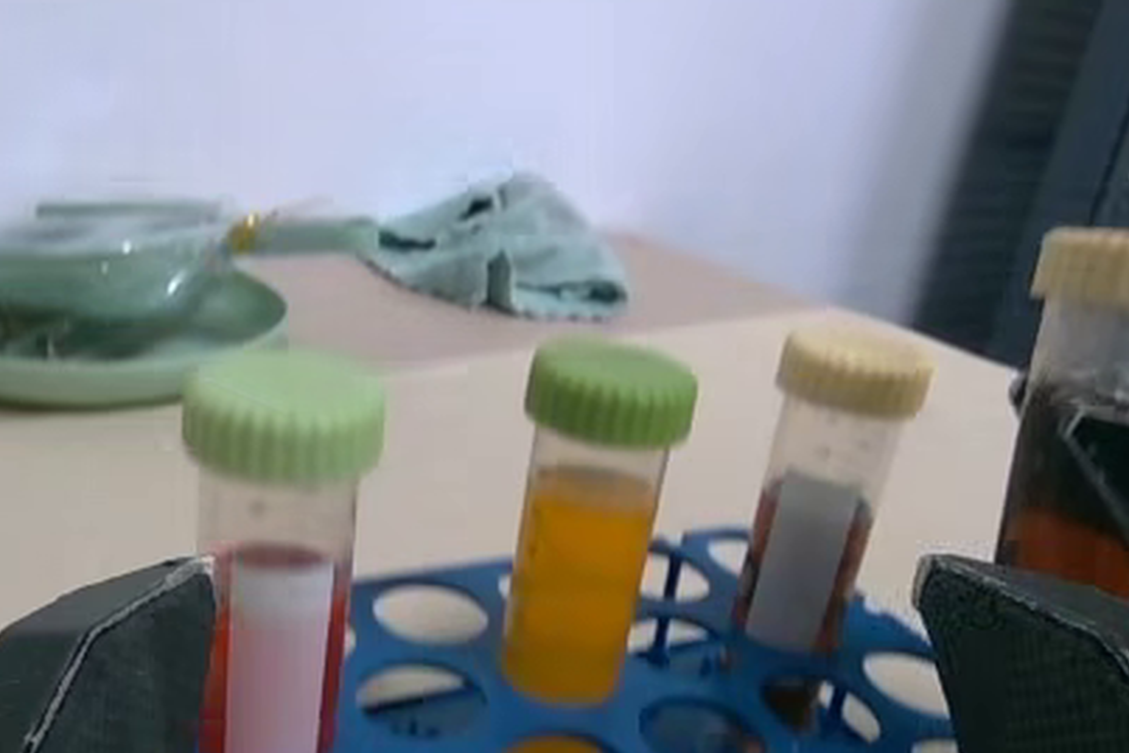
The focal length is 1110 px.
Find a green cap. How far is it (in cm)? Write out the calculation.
Pixel: (289, 418)
Opposite edges: (183, 417), (382, 417)
Size in the image = 382 - 183 = 199 px
Actual size: about 3.2 cm
Distance = focal length * actual size / size in the image = 1110 * 3.2 / 199 = 17.8 cm
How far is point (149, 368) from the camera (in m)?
0.460
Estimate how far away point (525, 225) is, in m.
0.732
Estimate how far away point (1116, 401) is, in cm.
19.3
